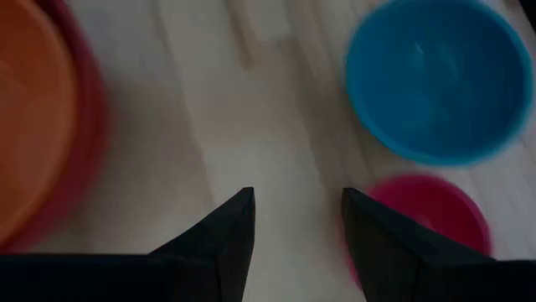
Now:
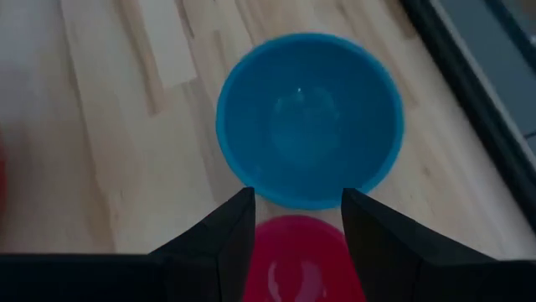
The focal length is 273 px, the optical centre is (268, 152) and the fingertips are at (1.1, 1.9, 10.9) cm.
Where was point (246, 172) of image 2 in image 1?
[374, 122]
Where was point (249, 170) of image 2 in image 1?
[377, 121]
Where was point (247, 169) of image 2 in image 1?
[375, 119]
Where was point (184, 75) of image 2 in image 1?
[279, 29]
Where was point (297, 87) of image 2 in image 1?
[416, 42]
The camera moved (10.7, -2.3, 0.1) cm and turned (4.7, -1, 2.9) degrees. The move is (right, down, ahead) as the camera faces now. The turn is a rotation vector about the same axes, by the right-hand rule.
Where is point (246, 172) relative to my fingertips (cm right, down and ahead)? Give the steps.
Match in image 1: (374, 122)
Lens distortion: small
Without the rotation = (374, 122) rotated by (-4.7, 1, -2.9) degrees = (378, 139)
Disparity in x = 378 - 246 = 132 px
Pixels from centre = 378 - 268 = 110 px
Depth = (focal length × move right - pixels from centre × move ahead) / disparity = (273 × 10.7 - 110 × 0.1) / 132 = (2921.1 - 11) / 132 = 2910.1 / 132 = 22.0 cm
Right of the camera = (x - centre x) × depth / focal length = (246 - 268) × 22.0 / 273 = -1.8 cm
Down from the camera = (y - centre y) × depth / focal length = (172 - 152) × 22.0 / 273 = 1.6 cm
From the fingertips = (right, down, depth) - fingertips = (-1.8, 1.6, 22.0) - (1.1, 1.9, 10.9) = (-2.9, -0.3, 11.1) cm
Is that point where the fingertips would close? no
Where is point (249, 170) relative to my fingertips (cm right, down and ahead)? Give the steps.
Match in image 1: (377, 121)
Lens distortion: small
Without the rotation = (377, 121) rotated by (-4.7, 1, -2.9) degrees = (381, 138)
Disparity in x = 381 - 249 = 132 px
Pixels from centre = 381 - 268 = 113 px
Depth = (focal length × move right - pixels from centre × move ahead) / disparity = (273 × 10.7 - 113 × 0.1) / 132 = (2921.1 - 11.3) / 132 = 2909.8 / 132 = 22.0 cm
Right of the camera = (x - centre x) × depth / focal length = (249 - 268) × 22.0 / 273 = -1.5 cm
Down from the camera = (y - centre y) × depth / focal length = (170 - 152) × 22.0 / 273 = 1.5 cm
From the fingertips = (right, down, depth) - fingertips = (-1.5, 1.5, 22.0) - (1.1, 1.9, 10.9) = (-2.6, -0.4, 11.1) cm
Is that point where the fingertips would close? no
